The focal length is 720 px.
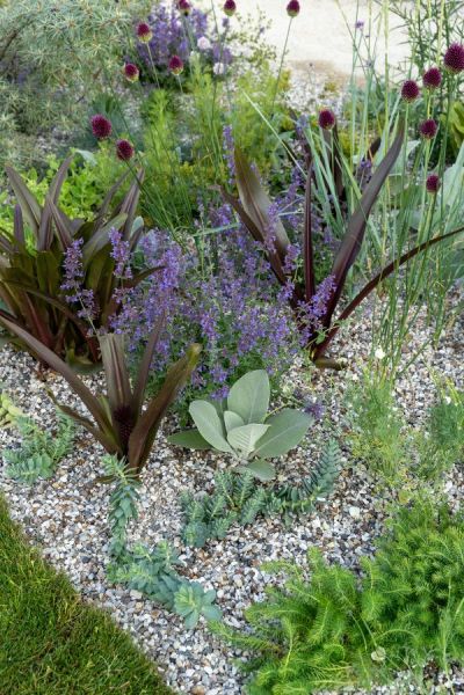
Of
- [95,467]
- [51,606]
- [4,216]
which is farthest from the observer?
[4,216]

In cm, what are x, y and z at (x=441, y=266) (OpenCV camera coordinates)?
(86, -33, 297)

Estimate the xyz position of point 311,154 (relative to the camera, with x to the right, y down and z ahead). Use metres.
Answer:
(0.37, -0.90, 3.35)

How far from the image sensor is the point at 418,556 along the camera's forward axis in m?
2.12

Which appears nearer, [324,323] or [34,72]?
[324,323]

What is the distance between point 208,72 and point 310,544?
3848 millimetres

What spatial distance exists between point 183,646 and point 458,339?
71.1 inches

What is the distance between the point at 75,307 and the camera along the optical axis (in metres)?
2.97

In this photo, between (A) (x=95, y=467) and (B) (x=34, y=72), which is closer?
(A) (x=95, y=467)

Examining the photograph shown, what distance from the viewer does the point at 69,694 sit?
2.11 m

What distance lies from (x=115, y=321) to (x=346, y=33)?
485 cm

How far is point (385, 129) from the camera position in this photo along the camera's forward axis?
2928 mm

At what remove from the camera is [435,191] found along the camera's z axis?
90.4 inches

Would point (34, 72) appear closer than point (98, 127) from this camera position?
No

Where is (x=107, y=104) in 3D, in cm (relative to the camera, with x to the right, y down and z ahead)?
(-76, -147, 437)

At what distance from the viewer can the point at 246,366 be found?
2.69m

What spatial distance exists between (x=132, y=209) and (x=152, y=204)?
0.21m

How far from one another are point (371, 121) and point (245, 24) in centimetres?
238

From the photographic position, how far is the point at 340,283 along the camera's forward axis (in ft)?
9.43

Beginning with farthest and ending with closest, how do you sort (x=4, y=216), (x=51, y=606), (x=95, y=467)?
(x=4, y=216) > (x=95, y=467) > (x=51, y=606)

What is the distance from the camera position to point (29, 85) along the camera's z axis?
429 cm

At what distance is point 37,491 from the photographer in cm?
265

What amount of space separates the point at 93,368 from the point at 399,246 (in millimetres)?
1323
